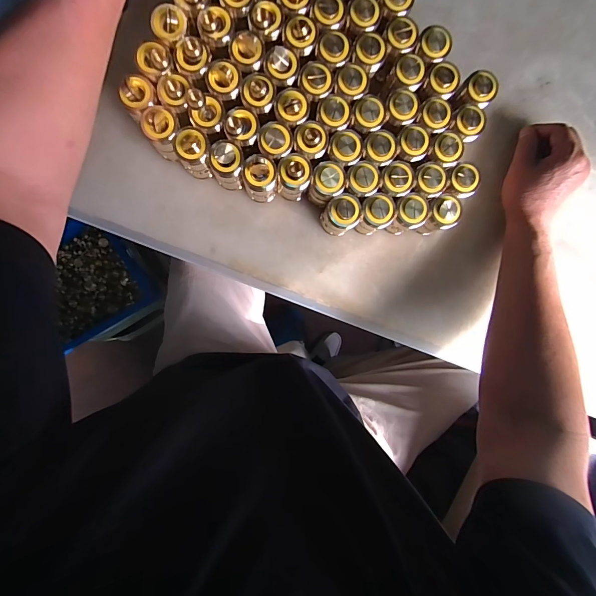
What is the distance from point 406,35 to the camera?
371 mm

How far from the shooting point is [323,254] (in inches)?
17.15

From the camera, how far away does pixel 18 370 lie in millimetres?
203

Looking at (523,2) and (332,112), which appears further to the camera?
(523,2)

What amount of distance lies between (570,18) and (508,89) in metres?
0.110

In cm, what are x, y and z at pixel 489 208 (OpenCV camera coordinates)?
(25.0, -11.7, 43.7)

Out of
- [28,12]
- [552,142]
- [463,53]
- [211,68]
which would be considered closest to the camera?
[28,12]

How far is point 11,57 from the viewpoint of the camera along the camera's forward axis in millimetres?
226

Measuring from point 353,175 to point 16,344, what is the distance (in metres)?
0.334

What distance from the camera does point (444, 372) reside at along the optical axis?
592 mm

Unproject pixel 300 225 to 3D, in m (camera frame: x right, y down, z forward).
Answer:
(0.004, -0.094, 0.436)

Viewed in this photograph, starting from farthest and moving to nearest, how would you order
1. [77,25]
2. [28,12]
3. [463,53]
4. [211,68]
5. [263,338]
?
[263,338], [463,53], [211,68], [77,25], [28,12]

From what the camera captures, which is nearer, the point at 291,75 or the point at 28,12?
the point at 28,12

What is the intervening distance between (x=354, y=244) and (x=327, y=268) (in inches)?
1.86

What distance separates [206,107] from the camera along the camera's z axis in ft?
1.199

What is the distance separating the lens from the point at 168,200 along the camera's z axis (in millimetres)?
420

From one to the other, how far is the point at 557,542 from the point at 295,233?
37.5 cm

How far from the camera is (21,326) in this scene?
0.212m

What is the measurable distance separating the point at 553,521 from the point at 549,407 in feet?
0.329

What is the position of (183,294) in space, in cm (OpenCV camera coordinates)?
(-19.4, -0.6, 56.5)

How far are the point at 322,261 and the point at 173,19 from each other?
0.303 meters

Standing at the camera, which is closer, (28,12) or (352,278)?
(28,12)

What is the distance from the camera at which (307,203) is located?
1.435ft
